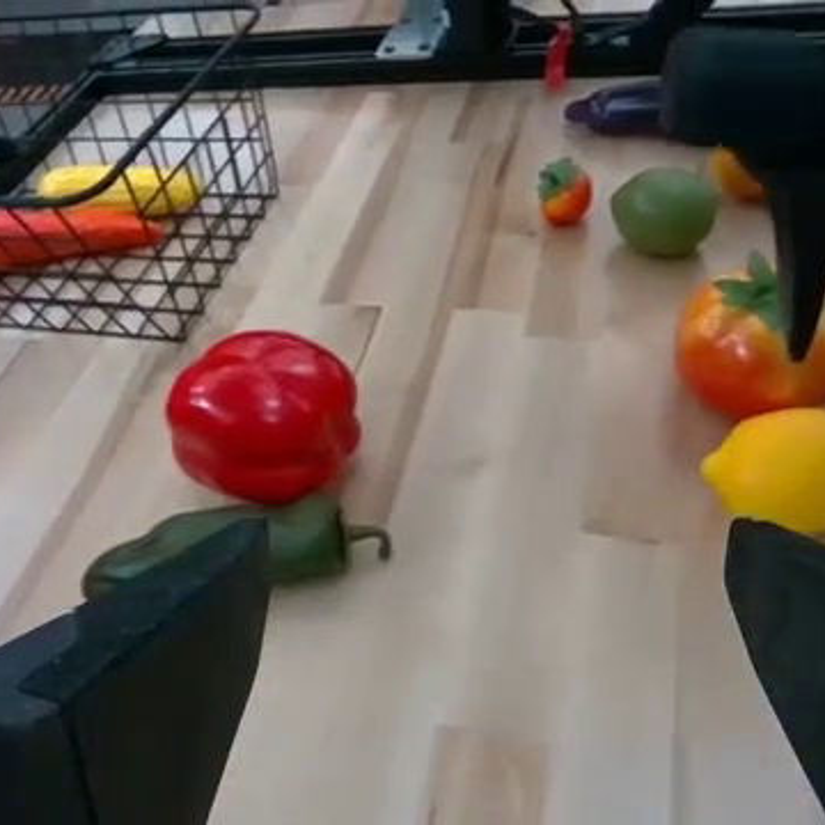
Going from the bottom of the image toward the top, which do you get to later: the green pepper @ 305,541 or the red pepper @ 264,413?
the red pepper
Discarding the one that sits higher in the picture, which of the green pepper @ 305,541 or the red pepper @ 264,413 is kept?
the green pepper
Going by the picture, should the red pepper @ 264,413 be shifted right or left to make it more off-centre?
left
